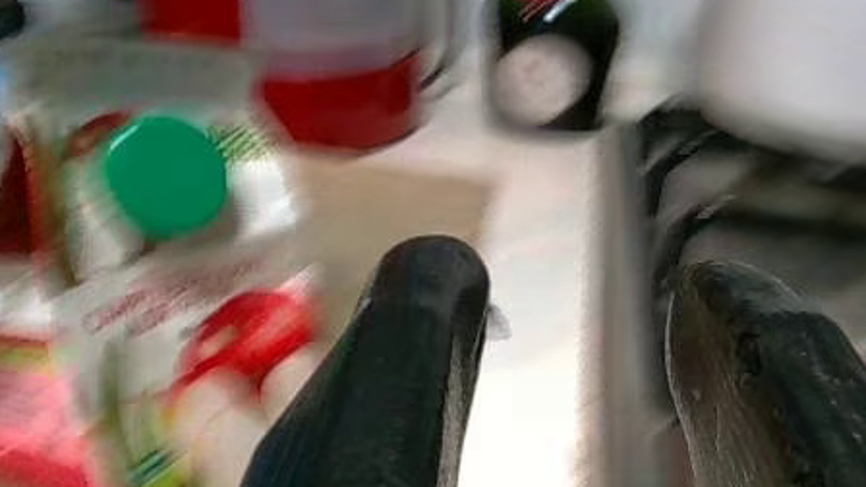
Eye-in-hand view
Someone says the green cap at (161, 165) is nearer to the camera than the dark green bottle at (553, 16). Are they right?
yes
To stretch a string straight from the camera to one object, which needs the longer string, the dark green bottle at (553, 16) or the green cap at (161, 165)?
the dark green bottle
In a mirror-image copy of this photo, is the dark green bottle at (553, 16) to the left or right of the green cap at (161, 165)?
left
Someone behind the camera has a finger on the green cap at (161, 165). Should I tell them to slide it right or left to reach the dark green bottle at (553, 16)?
right
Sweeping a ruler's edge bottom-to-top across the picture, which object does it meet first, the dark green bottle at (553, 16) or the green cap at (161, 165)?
the green cap
